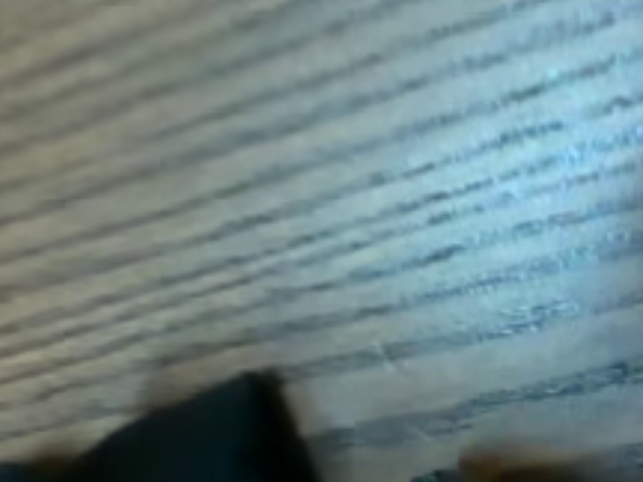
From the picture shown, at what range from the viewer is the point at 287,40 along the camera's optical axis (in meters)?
0.12

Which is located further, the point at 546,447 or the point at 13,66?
the point at 13,66

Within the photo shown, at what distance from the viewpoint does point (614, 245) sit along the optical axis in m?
0.10

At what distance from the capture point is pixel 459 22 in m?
0.11

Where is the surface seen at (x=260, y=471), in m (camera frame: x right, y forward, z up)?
(-0.008, 0.116, -0.027)

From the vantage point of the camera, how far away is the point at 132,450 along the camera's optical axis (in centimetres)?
12.4

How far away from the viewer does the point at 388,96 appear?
112mm

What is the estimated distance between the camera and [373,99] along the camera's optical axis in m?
0.11

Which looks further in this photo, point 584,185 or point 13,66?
point 13,66

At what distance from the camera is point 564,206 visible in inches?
4.17

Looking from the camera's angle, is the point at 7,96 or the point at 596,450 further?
the point at 7,96

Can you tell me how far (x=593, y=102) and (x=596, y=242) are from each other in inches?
0.57

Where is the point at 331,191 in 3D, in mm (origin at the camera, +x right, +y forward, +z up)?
(1, 115, 6)

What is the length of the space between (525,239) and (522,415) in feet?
0.06

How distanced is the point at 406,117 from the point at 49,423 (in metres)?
0.06

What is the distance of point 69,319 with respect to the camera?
0.13m

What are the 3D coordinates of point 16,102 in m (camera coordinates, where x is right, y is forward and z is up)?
(-0.043, 0.130, 0.019)

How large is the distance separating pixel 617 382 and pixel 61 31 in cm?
8.1

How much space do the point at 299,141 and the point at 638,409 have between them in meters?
0.05

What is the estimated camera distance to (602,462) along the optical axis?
0.347ft
